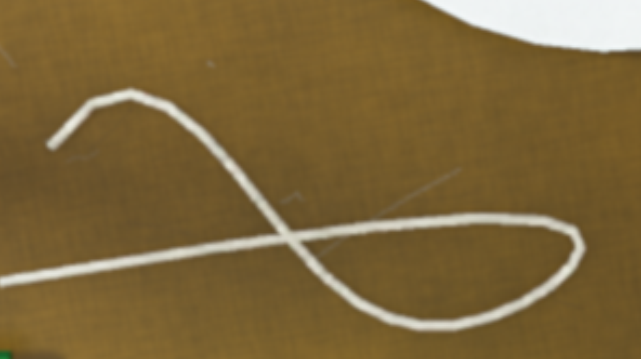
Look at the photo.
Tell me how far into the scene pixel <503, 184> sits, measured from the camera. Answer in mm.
399 mm.
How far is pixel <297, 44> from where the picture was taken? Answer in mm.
390 mm.
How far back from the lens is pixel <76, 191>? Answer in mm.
392 mm.
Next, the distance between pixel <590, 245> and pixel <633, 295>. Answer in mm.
24 mm.
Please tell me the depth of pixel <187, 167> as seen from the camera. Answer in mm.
393 mm.
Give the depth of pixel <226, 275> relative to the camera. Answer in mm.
398 mm.
